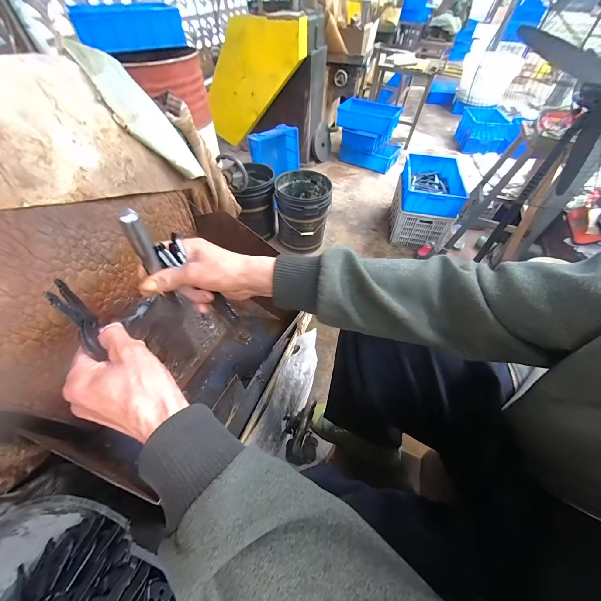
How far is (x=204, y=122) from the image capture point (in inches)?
67.02

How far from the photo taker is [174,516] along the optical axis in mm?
185

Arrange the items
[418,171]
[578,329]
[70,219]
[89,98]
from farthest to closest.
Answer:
1. [418,171]
2. [89,98]
3. [70,219]
4. [578,329]

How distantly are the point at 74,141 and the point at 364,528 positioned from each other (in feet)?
1.896

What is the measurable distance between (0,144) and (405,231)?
192.5cm

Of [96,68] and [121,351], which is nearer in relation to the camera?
[121,351]

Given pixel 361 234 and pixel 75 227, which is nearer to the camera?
pixel 75 227

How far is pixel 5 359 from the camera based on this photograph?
1.003 ft

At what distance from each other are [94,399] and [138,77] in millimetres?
1710

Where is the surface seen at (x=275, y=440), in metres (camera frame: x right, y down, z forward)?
(-0.051, 0.282, 0.538)

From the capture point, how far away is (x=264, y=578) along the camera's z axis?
163mm

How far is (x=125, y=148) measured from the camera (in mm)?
426

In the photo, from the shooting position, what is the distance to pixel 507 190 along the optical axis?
1.887 meters

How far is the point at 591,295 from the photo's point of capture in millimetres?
192

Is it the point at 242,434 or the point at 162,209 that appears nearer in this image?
the point at 242,434

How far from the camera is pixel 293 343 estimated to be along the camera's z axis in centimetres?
56.0

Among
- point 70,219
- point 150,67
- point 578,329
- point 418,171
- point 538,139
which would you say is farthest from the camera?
point 418,171

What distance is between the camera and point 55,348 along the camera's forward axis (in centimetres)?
36.5

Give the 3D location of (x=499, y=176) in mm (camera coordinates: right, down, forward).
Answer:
(1486, -926, 1992)

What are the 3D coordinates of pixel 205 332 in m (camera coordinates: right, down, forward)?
(-0.189, 0.064, 0.531)

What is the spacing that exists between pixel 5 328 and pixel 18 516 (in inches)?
9.14

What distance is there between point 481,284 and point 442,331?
0.059 metres

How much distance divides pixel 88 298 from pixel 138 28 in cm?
194.0
